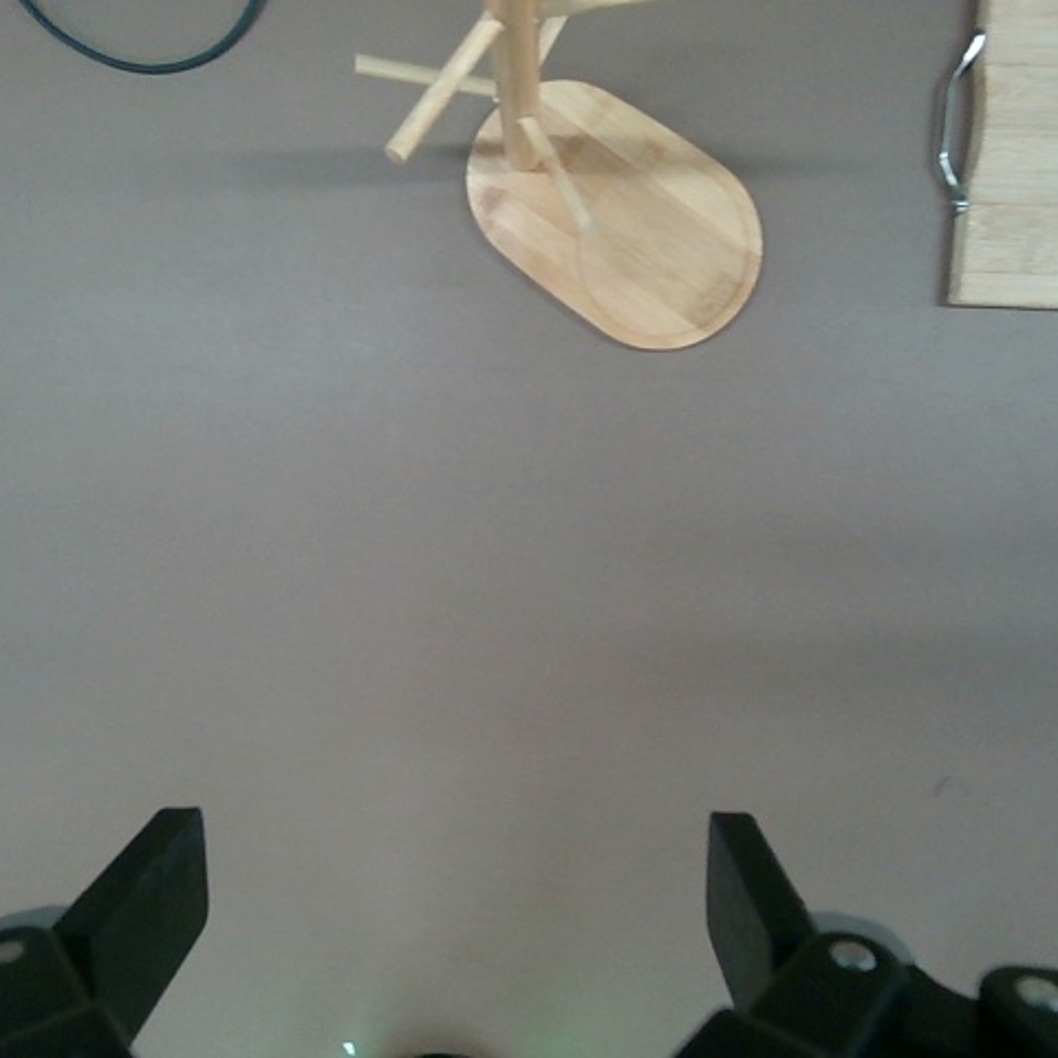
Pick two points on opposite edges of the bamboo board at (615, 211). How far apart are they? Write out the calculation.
True size ≈ 13.5 cm
Edge pixels: (556, 295), (672, 132)
Size in the image = √((672 − 556)² + (295 − 132)²) = 200 px
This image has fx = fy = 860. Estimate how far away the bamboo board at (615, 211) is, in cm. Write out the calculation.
Depth = focal length × true size / size in the image = 860 × 13.5 / 200 = 58.0 cm
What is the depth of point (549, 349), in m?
0.617
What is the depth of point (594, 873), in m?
0.672
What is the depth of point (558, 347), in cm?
61.6
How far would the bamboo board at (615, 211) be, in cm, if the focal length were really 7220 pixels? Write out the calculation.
Depth = focal length × true size / size in the image = 7220 × 13.5 / 200 = 487.4 cm
